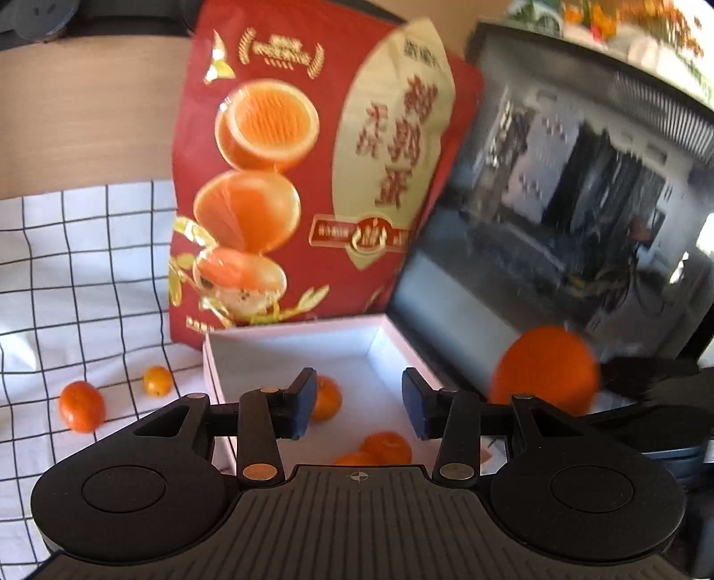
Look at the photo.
Query: Give me the direct distance from the checked cloth @ (79,267) to the spot at pixel (140,221). Measure in inches.
Result: About 3.4 inches.
Query: How far away from the viewer does the checked cloth @ (79,267) sit in inches?
Result: About 10.0 inches.
Query: Can you tell how far the spot at pixel (391,221) is from the camera in inches?
Result: About 12.5 inches.
Query: Which one's nearer, the pink box @ (285,348) or the red pouch @ (313,179)?
Result: The red pouch.
Query: For this image, determine the depth of the spot at pixel (380,205). Measure in inches.
Result: About 11.8 inches.
